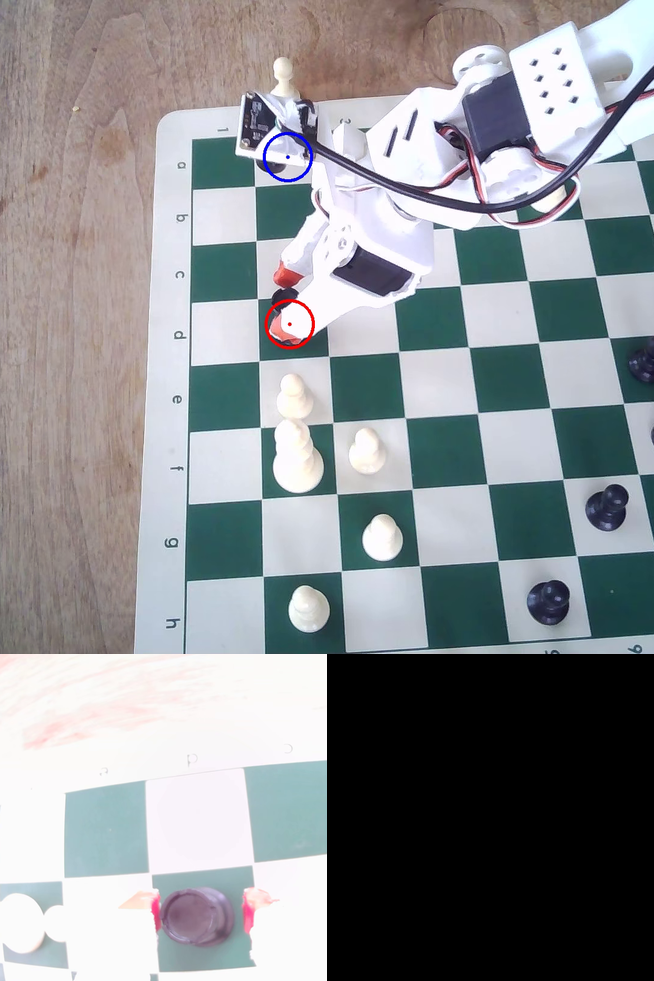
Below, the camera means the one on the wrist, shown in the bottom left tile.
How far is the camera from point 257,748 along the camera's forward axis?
140mm

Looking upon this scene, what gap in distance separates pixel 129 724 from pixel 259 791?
0.205ft

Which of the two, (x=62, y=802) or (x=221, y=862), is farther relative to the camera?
(x=62, y=802)

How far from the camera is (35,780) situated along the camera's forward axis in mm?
159

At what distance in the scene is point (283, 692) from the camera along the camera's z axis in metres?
0.144

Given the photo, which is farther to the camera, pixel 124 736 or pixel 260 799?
pixel 124 736

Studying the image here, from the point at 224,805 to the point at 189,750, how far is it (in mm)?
27

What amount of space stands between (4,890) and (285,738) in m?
0.136

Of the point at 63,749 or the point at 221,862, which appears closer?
the point at 221,862

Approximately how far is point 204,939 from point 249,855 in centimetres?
3.7

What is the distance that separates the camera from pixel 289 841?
12.7 cm

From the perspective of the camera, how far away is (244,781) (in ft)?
0.450

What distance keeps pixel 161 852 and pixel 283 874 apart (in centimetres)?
4.5

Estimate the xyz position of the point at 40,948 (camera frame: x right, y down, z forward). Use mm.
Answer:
(-53, 53, 137)

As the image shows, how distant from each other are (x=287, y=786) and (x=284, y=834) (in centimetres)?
1.8

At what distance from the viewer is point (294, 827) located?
128mm

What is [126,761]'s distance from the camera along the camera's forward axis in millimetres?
151

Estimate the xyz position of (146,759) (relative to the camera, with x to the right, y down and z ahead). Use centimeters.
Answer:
(-0.7, -2.3, 14.9)

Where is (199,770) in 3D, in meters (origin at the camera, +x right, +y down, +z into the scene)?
(0.013, -0.018, 0.142)

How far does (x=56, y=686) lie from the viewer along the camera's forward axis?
17.3 centimetres

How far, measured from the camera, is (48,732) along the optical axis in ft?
0.544
